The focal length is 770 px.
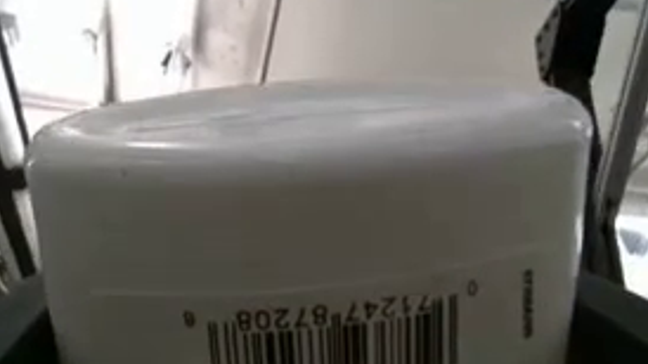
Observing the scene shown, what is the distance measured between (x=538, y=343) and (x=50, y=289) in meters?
0.051

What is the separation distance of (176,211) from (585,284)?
5.4cm

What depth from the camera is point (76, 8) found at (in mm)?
2354

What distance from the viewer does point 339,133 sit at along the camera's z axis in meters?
0.070

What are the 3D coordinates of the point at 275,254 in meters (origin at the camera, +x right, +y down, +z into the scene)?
(-0.005, 0.006, 0.069)

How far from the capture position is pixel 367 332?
0.237 ft

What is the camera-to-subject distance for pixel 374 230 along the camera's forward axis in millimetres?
70

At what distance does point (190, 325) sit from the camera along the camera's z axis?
71mm

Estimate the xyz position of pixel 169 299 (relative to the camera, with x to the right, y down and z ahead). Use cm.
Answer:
(-1.5, 1.1, 7.1)

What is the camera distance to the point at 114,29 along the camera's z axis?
2.453 m

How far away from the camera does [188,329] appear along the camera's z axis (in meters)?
0.071

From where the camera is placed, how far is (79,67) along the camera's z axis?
8.471 feet

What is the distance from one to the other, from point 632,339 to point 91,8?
2.464 m

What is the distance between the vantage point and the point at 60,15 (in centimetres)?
237.4

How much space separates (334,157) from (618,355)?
0.042m

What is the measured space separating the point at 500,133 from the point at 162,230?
0.033m

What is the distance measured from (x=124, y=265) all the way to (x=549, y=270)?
0.042m

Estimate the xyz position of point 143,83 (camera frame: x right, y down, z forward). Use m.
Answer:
(-0.648, -0.350, 2.669)
